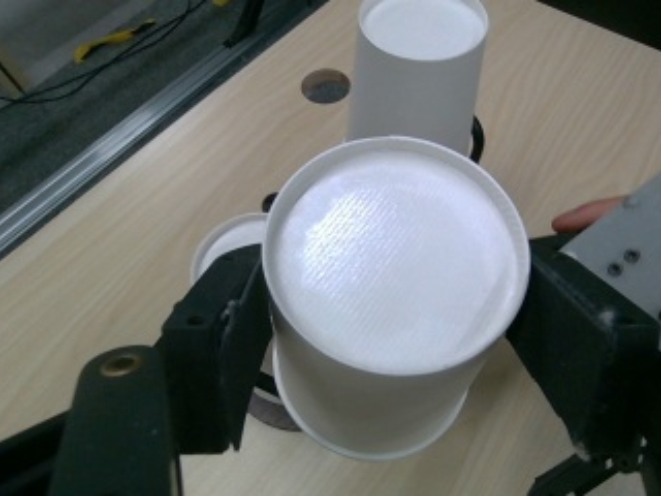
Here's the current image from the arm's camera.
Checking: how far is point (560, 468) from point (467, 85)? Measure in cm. approx 18.5 cm
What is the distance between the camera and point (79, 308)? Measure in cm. 34.5 cm from the camera.
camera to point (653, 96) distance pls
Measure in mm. Estimated at 425 mm.
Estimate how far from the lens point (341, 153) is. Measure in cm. Somewhere near 9.1 cm.
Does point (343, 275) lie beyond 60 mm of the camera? yes
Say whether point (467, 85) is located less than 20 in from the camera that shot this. yes
